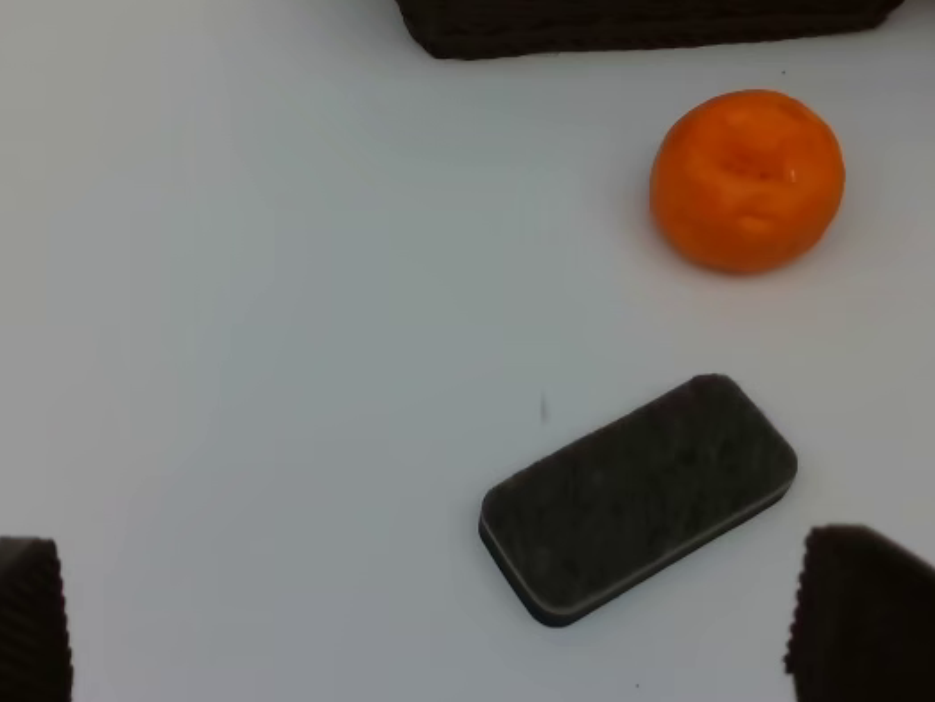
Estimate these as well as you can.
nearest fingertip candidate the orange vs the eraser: eraser
